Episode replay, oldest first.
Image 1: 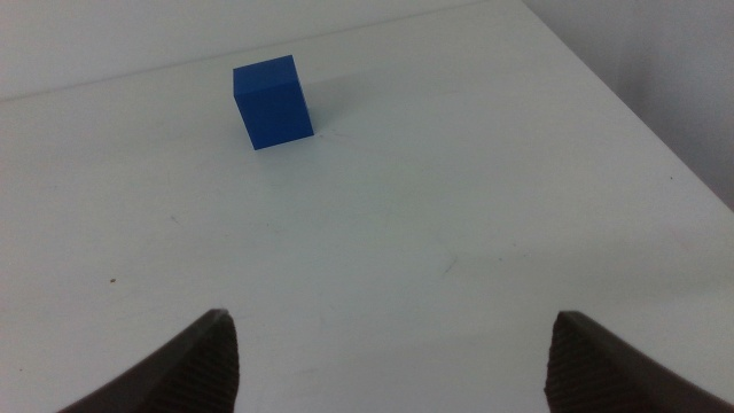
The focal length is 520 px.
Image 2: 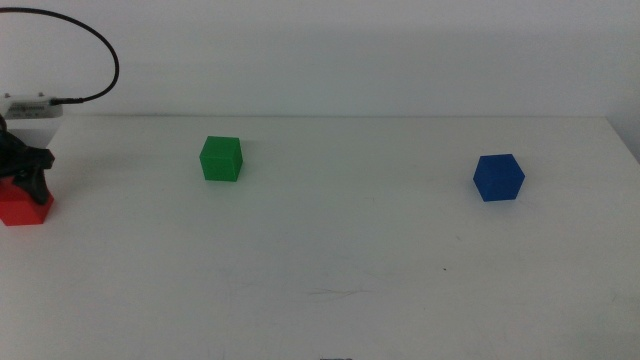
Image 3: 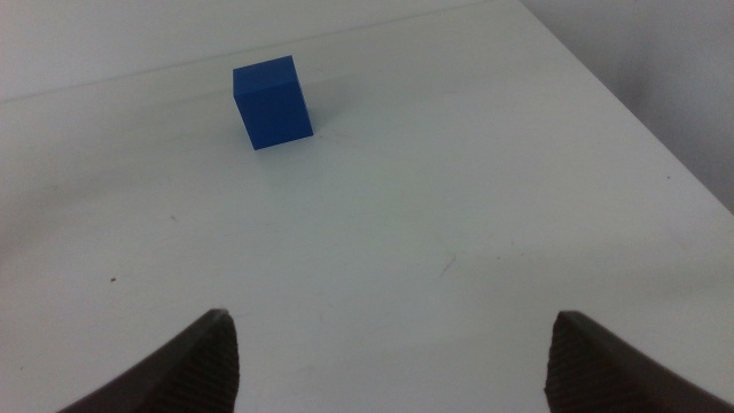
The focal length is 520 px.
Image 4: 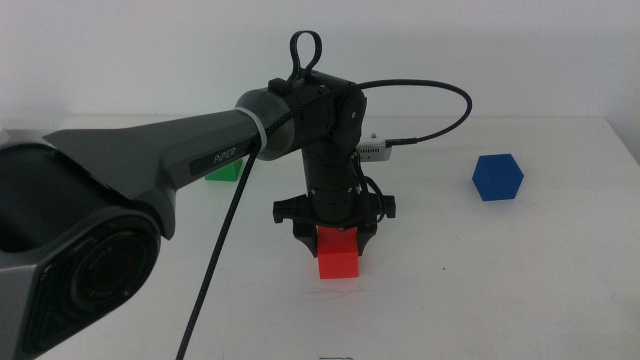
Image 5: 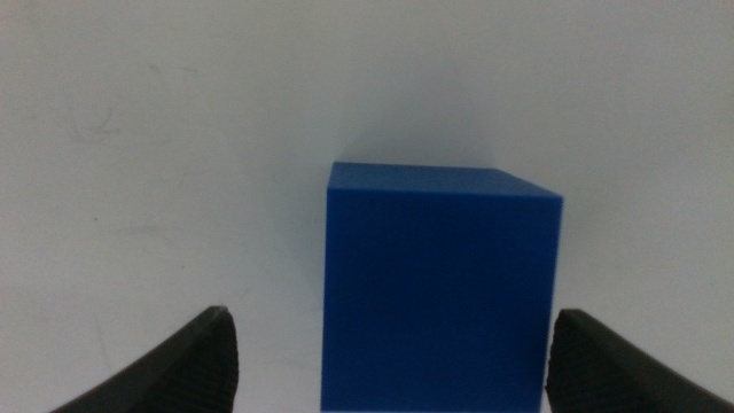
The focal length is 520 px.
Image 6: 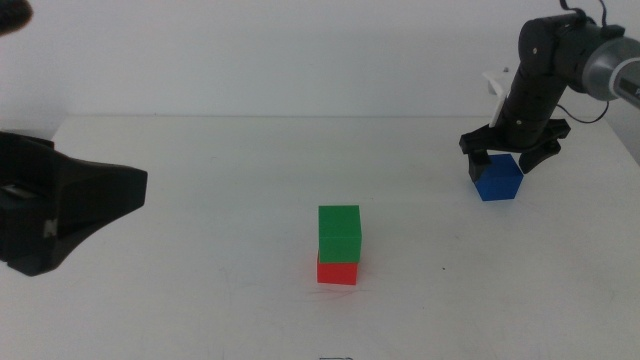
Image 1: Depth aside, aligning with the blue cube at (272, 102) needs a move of 8 centimetres left and 1 centimetre up.
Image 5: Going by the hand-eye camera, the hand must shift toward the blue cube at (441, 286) up.
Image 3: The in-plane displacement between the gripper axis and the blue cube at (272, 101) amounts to 8 centimetres left and 1 centimetre up.
